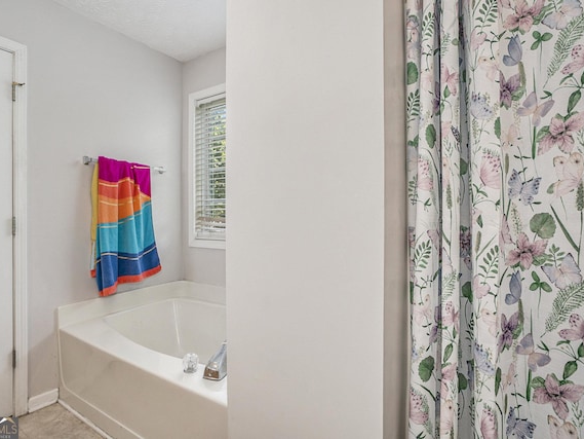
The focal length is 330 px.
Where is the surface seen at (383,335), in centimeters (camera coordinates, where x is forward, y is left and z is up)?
(84, -23, -29)

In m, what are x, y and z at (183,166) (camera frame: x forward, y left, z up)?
(2.95, 0.98, 0.48)

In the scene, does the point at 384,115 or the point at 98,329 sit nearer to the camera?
the point at 384,115

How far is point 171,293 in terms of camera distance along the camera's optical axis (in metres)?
2.83

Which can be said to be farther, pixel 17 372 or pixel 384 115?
pixel 17 372

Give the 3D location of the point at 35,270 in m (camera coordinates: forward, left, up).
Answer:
(2.01, 1.60, -0.32)

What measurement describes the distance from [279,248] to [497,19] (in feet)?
2.70

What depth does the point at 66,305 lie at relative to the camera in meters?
2.15

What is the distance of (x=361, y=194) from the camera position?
872mm

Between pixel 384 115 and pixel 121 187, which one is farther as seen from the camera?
pixel 121 187

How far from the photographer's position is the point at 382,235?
0.84m

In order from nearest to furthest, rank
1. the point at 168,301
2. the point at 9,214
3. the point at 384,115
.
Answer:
the point at 384,115
the point at 9,214
the point at 168,301

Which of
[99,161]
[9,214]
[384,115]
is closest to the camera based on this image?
[384,115]

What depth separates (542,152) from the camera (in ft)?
2.91

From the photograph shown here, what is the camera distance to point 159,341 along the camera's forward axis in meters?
2.57

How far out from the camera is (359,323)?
0.88 metres

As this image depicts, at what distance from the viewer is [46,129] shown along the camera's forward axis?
2.05m

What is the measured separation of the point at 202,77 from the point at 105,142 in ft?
3.24

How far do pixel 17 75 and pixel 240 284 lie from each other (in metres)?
1.98

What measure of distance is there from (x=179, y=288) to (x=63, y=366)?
99 centimetres

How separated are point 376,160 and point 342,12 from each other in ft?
1.36

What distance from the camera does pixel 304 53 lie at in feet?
3.15

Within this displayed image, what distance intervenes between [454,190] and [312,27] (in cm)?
60
